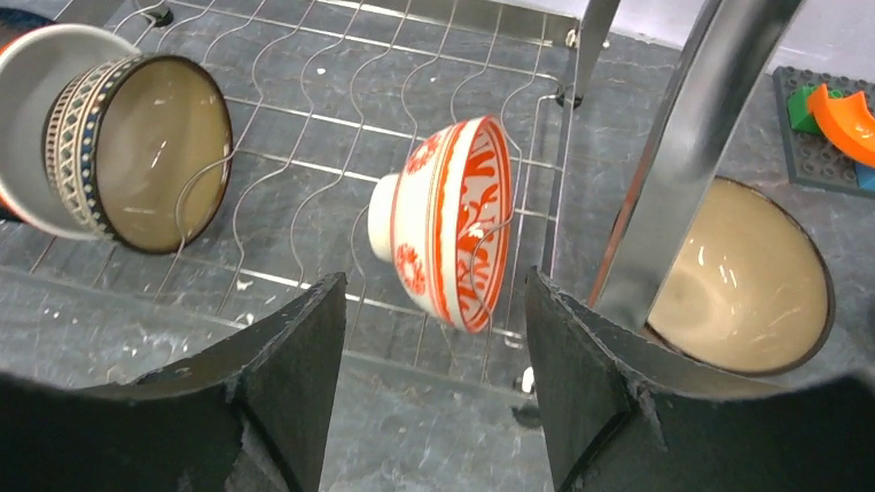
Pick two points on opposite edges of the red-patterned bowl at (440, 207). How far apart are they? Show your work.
Real span ≈ 9.0 cm
Edge pixels: (430, 314), (448, 128)
Span in the image = √((448 − 430)² + (314 − 128)²) = 187 px
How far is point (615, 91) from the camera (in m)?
0.440
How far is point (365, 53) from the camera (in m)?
0.446
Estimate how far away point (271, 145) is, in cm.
39.2
